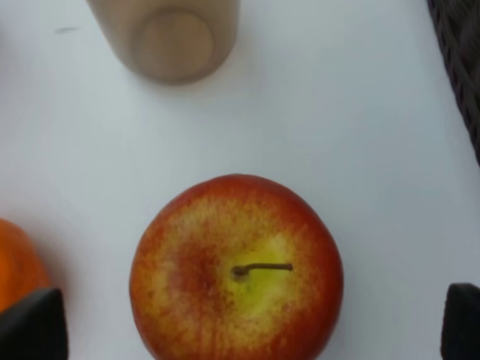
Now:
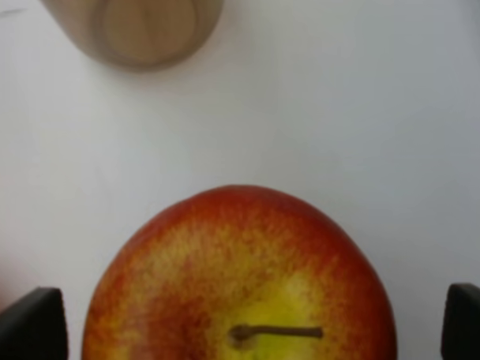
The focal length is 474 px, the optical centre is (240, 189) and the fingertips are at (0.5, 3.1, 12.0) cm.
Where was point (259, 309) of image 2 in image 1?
[252, 256]
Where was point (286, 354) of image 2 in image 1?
[269, 284]
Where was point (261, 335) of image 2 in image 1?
[253, 269]
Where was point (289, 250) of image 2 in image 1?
[275, 219]
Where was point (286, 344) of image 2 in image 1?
[269, 278]
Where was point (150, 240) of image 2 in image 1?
[182, 206]
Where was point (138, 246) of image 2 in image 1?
[173, 210]
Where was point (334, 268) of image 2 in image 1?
[304, 232]
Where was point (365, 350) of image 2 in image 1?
[320, 284]
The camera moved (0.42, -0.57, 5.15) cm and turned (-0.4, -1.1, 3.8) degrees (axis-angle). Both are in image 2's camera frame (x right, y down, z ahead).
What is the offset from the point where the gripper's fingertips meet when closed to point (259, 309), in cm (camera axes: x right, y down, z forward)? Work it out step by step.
Match in image 1: (252, 256)
Lens distortion: small
Corrected for the turn = (252, 256) rotated by (0.4, 1.1, -3.8) degrees = (265, 251)
Shift in y = 251 − 309 = -58 px
Pixels from centre = 251 − 189 = 62 px
Depth = (focal length × move down − pixels from centre × move ahead) / shift = (474 × (-0.57) − 62 × 5.15) / (-58) = (-270.18 − 319.3) / (-58) = -589.48 / (-58) = 10.2 cm
Right of the camera = (x − centre x) × depth / focal length = (259 − 240) × 10.2 / 474 = 0.4 cm
Down from the camera = (y − centre y) × depth / focal length = (309 − 189) × 10.2 / 474 = 2.6 cm
Offset = (right, down, depth) − fingertips = (0.4, 2.6, 10.2) − (0.5, 3.1, 12.0) = (-0.1, -0.5, -1.8) cm
If I closed now, would that point be between the fingertips? maybe
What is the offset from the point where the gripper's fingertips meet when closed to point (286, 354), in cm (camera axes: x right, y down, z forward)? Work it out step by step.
Match in image 1: (269, 284)
Lens distortion: small
Corrected for the turn = (269, 284) rotated by (0.4, 1.1, -3.8) degrees = (284, 278)
Shift in y = 278 − 354 = -76 px
Pixels from centre = 278 − 189 = 89 px
Depth = (focal length × move down − pixels from centre × move ahead) / shift = (474 × (-0.57) − 89 × 5.15) / (-76) = (-270.18 − 458.35) / (-76) = -728.53 / (-76) = 9.6 cm
Right of the camera = (x − centre x) × depth / focal length = (286 − 240) × 9.6 / 474 = 0.9 cm
Down from the camera = (y − centre y) × depth / focal length = (354 − 189) × 9.6 / 474 = 3.3 cm
Offset = (right, down, depth) − fingertips = (0.9, 3.3, 9.6) − (0.5, 3.1, 12.0) = (0.4, 0.2, -2.4) cm
If I closed now, would that point be between the fingertips? yes
